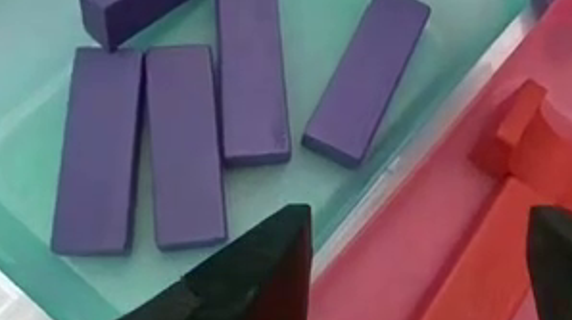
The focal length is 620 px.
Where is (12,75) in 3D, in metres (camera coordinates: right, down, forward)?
(-0.095, -0.030, 0.224)

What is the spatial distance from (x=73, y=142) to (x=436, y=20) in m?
0.153

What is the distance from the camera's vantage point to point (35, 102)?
9.59 inches

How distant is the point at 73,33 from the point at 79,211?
0.214 feet

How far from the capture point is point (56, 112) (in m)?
0.245

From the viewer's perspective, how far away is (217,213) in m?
0.224

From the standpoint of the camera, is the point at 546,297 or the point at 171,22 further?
the point at 171,22

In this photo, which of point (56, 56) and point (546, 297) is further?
point (56, 56)

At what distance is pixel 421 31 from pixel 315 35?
0.045 metres

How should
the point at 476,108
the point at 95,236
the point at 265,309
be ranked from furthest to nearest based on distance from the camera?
the point at 476,108 → the point at 95,236 → the point at 265,309

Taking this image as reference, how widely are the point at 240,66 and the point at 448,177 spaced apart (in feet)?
0.307

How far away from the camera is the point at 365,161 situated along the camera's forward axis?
249 mm

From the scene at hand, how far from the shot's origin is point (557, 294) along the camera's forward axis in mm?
89

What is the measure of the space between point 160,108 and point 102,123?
0.021 metres

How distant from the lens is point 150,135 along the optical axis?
238 millimetres

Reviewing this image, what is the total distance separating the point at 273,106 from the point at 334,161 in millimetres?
35

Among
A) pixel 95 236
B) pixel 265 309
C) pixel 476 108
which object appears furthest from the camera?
pixel 476 108

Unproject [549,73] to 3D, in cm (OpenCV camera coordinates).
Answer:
(10.7, -3.5, 24.2)

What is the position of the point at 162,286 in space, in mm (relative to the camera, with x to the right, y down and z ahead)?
(-44, 45, 231)

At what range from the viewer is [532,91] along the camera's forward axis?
23.2 centimetres

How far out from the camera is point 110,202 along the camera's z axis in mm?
222

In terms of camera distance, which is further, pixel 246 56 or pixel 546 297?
pixel 246 56

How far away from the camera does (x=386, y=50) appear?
246mm
